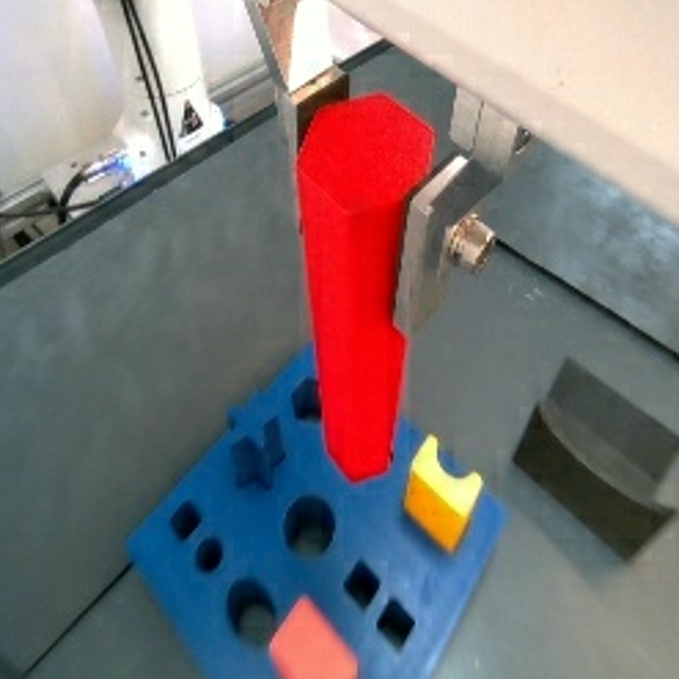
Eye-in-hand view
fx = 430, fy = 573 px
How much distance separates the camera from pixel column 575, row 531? 40.6 centimetres.
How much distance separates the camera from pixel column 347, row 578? 33.9 centimetres.
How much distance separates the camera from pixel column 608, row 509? 38.1 centimetres.
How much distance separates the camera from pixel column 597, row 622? 36.5 centimetres.
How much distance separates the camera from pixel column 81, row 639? 35.7 centimetres.
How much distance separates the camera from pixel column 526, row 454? 42.7 centimetres.
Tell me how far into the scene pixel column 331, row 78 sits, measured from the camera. 12.9 centimetres.
